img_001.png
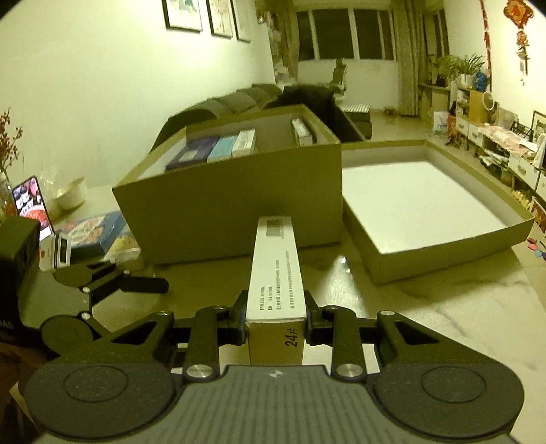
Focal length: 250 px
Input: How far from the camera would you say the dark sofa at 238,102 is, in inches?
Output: 75.1
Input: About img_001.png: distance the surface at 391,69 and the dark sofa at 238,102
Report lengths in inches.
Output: 132.6
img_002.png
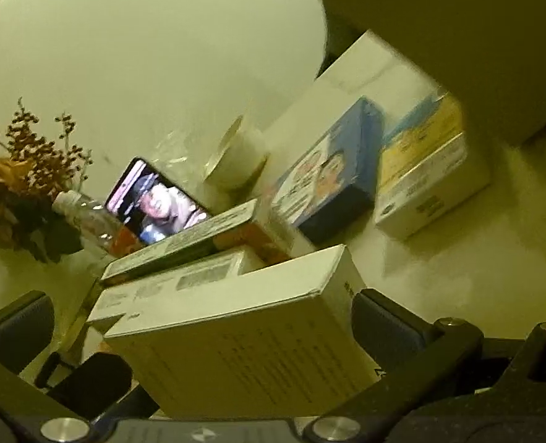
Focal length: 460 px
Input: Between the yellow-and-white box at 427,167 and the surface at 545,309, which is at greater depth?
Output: yellow-and-white box at 427,167
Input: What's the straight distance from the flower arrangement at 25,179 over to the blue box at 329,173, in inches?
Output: 19.9
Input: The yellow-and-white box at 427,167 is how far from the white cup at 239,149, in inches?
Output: 16.7
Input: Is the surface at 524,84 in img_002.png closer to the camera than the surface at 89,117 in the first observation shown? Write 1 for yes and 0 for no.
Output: 1
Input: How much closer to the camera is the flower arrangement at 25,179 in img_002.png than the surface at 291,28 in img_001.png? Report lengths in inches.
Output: 108.1
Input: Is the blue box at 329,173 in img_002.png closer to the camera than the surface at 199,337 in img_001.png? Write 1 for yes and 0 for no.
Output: 0
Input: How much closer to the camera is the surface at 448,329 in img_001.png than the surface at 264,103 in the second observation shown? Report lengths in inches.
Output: 34.7
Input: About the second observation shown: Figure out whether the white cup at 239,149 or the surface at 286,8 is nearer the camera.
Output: white cup at 239,149
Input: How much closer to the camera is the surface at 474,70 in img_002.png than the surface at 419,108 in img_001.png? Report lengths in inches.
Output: 136.5
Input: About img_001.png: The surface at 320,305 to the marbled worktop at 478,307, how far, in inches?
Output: 6.2
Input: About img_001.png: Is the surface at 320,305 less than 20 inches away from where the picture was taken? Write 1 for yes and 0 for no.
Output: 1
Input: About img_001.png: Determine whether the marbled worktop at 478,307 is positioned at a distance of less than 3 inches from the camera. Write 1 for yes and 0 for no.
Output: 0
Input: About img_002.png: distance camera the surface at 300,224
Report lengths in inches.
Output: 13.7
